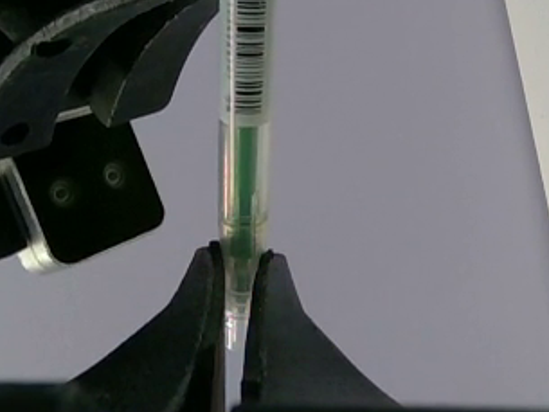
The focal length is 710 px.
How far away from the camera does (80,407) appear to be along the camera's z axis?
1.59 inches

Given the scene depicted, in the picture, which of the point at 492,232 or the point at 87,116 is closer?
the point at 87,116

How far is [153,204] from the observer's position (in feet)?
0.73

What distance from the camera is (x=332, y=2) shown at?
0.68m

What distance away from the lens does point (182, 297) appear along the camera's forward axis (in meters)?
0.11

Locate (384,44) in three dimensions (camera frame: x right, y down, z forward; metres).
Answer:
(0.106, -0.157, 0.676)

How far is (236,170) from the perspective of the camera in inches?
5.14

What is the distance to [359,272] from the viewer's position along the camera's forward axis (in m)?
0.66

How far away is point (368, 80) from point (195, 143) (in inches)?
6.95

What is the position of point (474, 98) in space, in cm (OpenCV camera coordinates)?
(19.0, -10.3, 66.6)

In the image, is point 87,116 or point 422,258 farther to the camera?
point 422,258

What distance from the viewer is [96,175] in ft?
0.70

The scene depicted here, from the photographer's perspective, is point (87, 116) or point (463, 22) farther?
point (463, 22)

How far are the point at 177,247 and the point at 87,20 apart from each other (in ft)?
1.80

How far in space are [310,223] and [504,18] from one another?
0.896 feet

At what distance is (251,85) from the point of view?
122 millimetres

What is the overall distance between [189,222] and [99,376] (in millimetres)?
592

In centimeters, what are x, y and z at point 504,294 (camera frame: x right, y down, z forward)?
(21.2, 8.1, 64.8)

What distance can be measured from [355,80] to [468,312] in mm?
242

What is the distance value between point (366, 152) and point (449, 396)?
236 mm

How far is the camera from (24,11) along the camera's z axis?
134 mm
